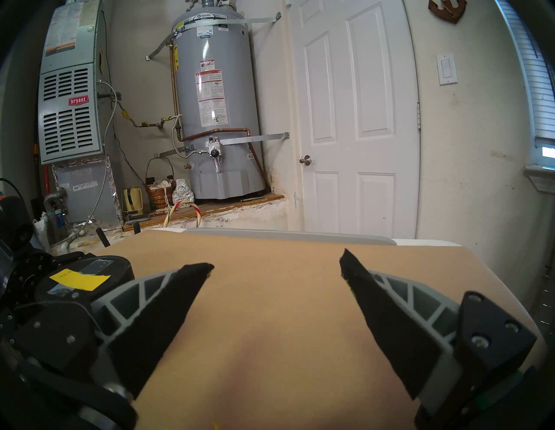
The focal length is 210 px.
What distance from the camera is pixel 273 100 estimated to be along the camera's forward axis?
1.547 m

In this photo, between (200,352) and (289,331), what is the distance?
0.250 feet

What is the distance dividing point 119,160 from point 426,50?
201.2 centimetres

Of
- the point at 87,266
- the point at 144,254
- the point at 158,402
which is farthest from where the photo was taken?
the point at 144,254

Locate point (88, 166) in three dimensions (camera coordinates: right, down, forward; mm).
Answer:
(-1098, -262, 1087)

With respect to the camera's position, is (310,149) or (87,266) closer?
(87,266)

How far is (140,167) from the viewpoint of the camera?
1652 millimetres

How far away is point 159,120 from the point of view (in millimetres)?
1689

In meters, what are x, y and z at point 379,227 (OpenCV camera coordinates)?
(0.540, 0.086, 1.044)

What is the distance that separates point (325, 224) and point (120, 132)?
175.6cm

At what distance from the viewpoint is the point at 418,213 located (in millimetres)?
845

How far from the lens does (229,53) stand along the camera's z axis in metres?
1.395

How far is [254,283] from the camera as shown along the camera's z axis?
24.9 centimetres

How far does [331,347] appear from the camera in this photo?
15.4cm

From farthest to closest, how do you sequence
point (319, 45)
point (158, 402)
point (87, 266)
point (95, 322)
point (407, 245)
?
point (319, 45) → point (407, 245) → point (87, 266) → point (158, 402) → point (95, 322)

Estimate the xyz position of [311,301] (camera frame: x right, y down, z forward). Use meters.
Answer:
(0.038, 0.093, 0.211)

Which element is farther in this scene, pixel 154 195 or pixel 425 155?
pixel 154 195

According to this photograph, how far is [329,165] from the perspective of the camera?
1.261m

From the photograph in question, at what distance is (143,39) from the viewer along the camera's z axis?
151.7cm

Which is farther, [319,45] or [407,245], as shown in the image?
[319,45]

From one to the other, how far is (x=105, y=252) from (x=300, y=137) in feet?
4.357

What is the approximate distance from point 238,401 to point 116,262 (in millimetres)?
132

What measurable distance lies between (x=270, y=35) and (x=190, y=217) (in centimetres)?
144.3
